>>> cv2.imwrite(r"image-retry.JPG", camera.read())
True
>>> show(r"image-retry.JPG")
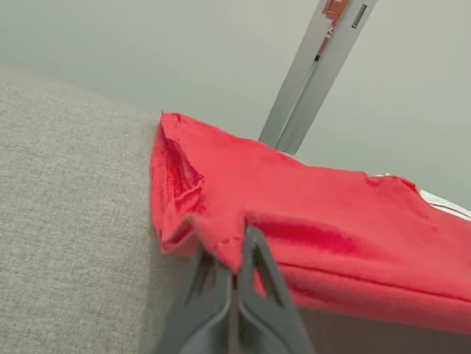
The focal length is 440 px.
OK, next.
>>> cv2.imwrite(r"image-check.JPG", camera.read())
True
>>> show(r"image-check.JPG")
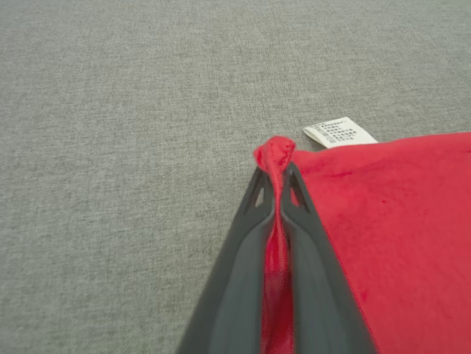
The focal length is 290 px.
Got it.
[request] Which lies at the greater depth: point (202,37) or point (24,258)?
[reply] point (202,37)
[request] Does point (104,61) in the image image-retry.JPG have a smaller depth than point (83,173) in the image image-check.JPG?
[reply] no
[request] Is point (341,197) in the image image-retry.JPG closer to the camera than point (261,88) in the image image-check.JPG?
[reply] no
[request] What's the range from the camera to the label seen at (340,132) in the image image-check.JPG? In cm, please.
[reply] 13.4 cm
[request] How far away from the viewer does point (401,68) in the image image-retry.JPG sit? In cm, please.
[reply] 71.5 cm
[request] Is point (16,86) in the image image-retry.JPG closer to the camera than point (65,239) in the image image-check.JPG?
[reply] no
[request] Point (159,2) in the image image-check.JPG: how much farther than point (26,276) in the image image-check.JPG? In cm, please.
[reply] 7.6 cm
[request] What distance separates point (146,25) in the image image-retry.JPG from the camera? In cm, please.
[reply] 66.0 cm
